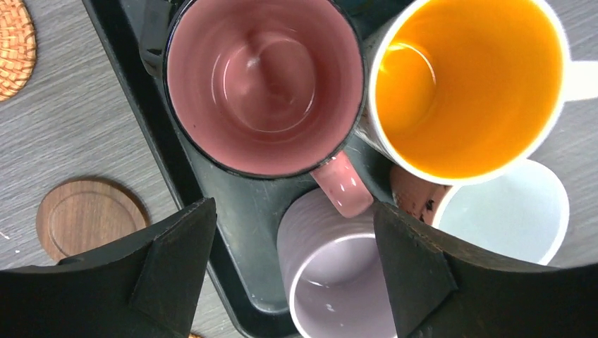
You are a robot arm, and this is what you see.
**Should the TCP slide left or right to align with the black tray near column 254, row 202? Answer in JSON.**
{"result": "left"}

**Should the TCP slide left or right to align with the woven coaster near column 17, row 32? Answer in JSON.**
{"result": "left"}

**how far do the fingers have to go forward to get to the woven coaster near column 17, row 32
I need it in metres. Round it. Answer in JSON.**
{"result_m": 0.13}

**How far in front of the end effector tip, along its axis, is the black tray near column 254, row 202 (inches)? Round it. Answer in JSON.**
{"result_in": 3}

